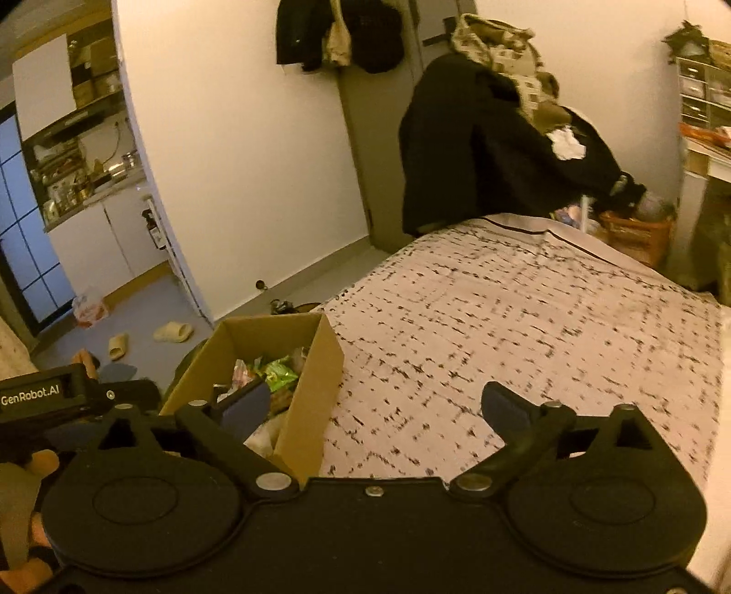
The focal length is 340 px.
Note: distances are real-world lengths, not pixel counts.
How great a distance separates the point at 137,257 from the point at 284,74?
161.9 cm

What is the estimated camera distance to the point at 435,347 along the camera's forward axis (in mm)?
422

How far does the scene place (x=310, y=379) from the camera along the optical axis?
1.030 ft

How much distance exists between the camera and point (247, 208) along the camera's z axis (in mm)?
1273

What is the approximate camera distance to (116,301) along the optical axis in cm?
186.7

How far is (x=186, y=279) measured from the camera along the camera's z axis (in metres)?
1.332

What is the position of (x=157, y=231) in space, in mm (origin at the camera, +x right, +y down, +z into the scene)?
(-985, -314, 1294)

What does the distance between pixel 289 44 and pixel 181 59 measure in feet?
1.406

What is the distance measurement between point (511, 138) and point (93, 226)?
239.3 cm

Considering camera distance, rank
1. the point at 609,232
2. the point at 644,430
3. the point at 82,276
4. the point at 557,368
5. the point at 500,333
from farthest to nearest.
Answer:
the point at 82,276 > the point at 609,232 > the point at 500,333 > the point at 557,368 > the point at 644,430

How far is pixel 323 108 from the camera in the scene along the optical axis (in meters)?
1.333

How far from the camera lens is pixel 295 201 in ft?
4.627

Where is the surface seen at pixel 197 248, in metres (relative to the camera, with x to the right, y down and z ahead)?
(-0.689, -0.203, 1.187)

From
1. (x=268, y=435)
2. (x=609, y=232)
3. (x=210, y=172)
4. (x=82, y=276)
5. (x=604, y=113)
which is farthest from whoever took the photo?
(x=82, y=276)

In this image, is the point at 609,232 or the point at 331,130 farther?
the point at 331,130

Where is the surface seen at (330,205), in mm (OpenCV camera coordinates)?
(-207, -444, 1532)

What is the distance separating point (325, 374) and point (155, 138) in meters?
1.145

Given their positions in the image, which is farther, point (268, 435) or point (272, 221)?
point (272, 221)

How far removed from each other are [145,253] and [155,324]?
77.7cm

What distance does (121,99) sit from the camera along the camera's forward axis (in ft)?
5.455

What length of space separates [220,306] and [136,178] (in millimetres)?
1405

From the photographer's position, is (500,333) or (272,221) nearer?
(500,333)

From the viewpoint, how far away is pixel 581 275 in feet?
1.493
